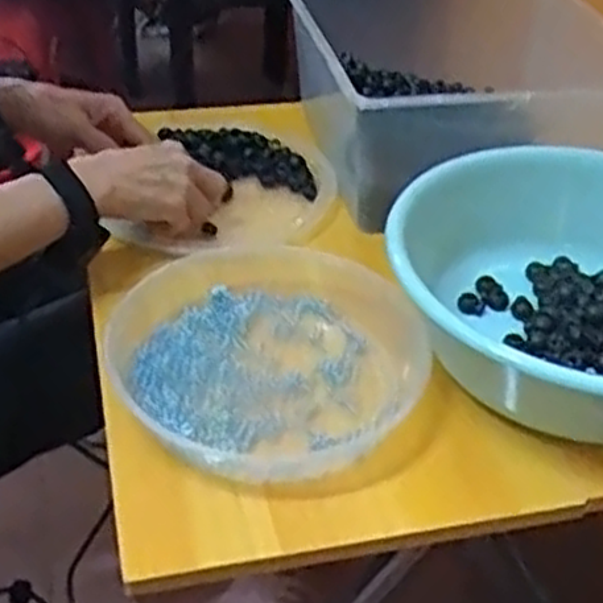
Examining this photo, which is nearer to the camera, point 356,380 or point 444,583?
point 356,380

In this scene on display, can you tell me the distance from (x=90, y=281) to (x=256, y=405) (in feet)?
0.59

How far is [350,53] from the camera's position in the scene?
2.961 ft

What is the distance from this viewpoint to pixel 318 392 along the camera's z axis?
683mm

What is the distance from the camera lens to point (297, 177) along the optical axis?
86.1 cm

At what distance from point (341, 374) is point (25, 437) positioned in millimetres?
284

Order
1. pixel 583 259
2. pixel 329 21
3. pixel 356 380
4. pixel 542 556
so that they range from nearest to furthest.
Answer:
pixel 356 380 < pixel 583 259 < pixel 329 21 < pixel 542 556

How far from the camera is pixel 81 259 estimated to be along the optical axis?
74.3 centimetres

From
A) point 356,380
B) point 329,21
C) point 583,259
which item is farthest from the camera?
point 329,21

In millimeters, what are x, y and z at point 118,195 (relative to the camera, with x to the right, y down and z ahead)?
(-139, -80, 729)

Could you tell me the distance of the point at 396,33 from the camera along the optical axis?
922mm

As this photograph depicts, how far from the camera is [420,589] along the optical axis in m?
1.10

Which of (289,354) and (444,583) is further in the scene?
(444,583)

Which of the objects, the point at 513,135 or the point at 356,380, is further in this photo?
the point at 513,135

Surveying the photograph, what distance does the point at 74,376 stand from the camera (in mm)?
802

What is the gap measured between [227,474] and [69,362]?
0.23m

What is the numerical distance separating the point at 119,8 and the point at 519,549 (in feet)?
3.05

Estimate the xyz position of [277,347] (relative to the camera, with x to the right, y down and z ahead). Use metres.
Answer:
(-0.017, 0.034, 0.714)

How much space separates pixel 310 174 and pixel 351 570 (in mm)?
371

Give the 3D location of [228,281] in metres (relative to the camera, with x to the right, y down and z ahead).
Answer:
(-0.058, -0.016, 0.768)

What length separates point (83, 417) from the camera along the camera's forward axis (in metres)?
0.82

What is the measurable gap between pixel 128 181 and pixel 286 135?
22.9cm

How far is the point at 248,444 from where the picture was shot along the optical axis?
642 mm
